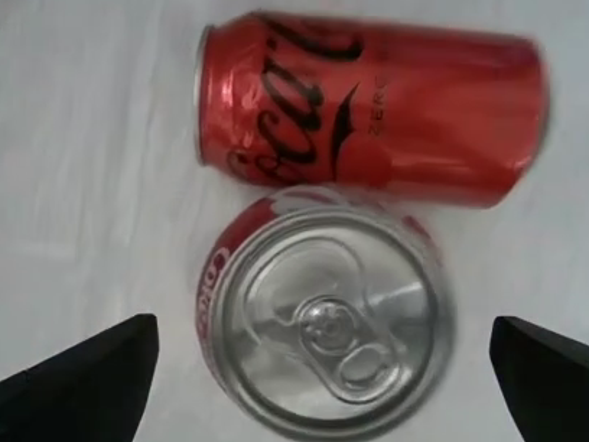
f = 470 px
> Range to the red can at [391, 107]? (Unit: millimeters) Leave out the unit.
151
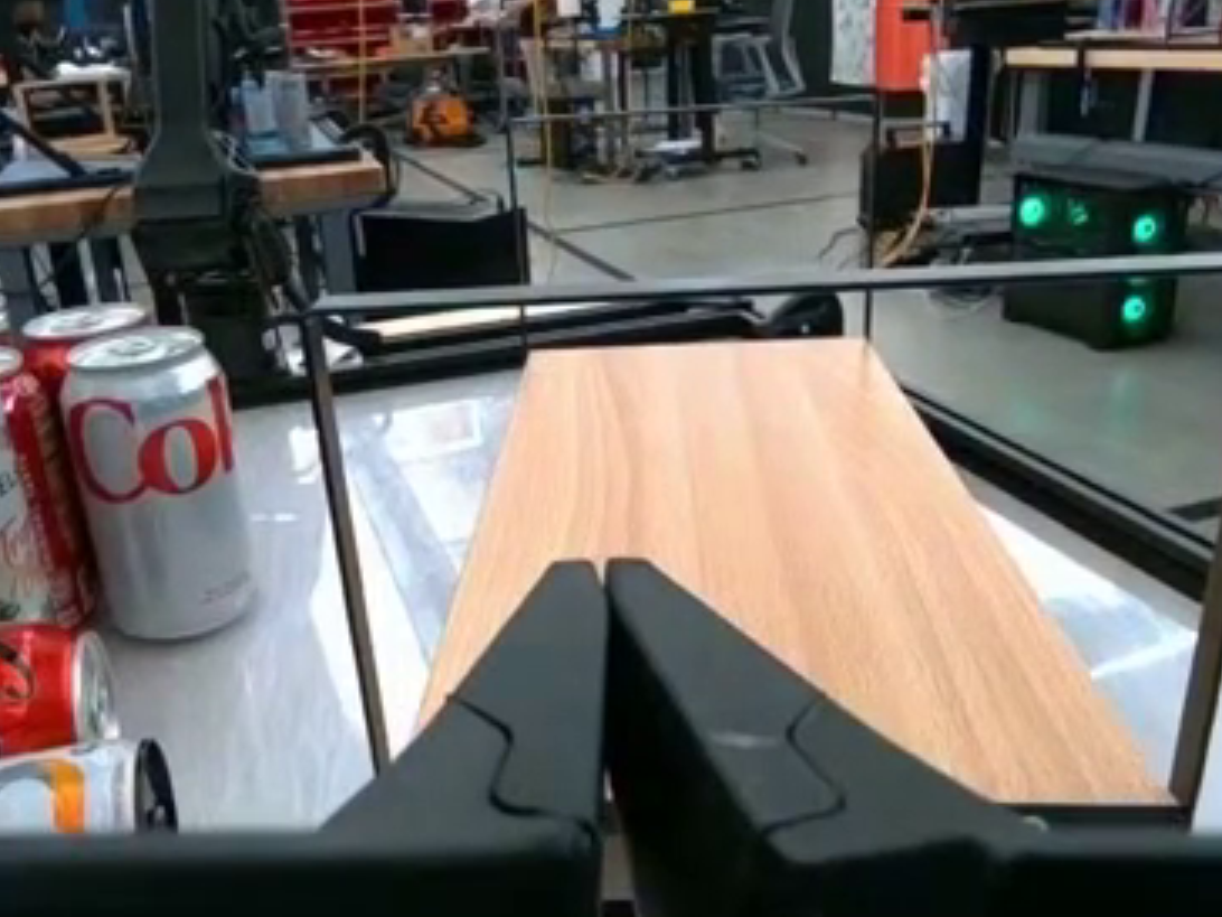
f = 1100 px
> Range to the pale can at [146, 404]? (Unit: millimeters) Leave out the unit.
428
